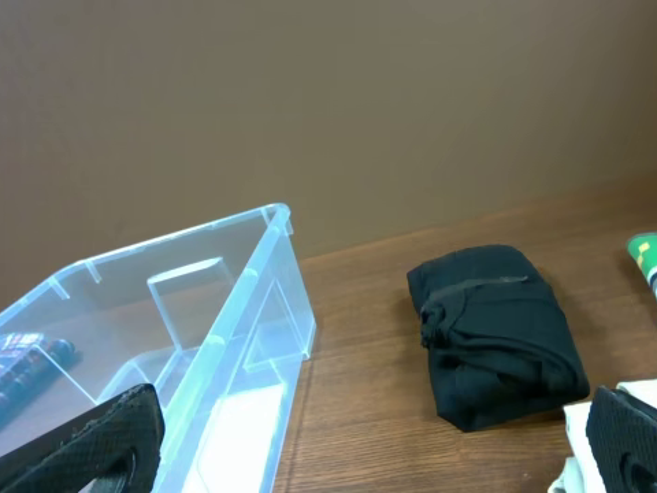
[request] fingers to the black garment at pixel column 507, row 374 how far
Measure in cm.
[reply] I estimate 21.2 centimeters.
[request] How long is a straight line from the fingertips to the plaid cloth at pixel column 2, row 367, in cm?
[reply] approx 43.1 centimeters
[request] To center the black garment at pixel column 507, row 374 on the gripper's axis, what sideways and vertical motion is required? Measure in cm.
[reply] It's 7.7 centimeters right and 12.4 centimeters down.
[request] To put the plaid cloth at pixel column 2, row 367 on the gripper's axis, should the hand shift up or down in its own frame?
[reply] Move the gripper down.
